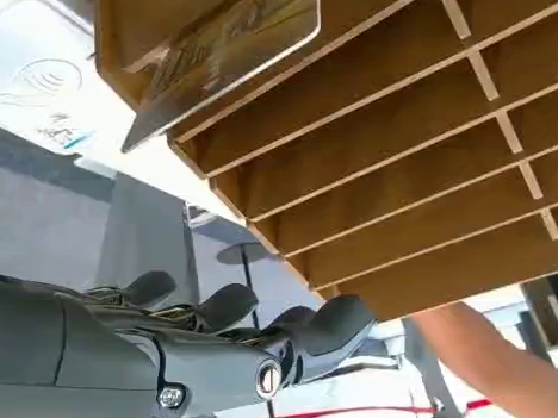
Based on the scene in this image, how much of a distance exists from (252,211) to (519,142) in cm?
9.9

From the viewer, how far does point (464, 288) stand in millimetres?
238

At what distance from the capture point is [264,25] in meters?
0.118

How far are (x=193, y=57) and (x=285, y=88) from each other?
5.9 centimetres

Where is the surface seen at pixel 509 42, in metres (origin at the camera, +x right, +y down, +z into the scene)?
(0.076, -0.056, 0.179)

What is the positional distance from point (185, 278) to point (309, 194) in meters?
1.572

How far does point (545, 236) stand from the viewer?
0.741ft

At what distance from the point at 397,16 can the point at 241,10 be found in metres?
0.062

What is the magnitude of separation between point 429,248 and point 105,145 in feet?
0.554

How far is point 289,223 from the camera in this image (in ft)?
0.754

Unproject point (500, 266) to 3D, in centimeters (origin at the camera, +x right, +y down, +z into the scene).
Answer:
(9.3, 2.4, 23.2)

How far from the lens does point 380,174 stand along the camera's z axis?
0.214 meters

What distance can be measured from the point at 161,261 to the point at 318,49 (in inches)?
58.73

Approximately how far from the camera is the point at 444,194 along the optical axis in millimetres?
202

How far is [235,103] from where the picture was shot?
0.174 m

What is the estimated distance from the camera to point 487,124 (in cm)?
19.8

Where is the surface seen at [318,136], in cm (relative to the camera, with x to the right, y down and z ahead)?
(1.5, -2.9, 20.7)

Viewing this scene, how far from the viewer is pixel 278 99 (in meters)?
0.188
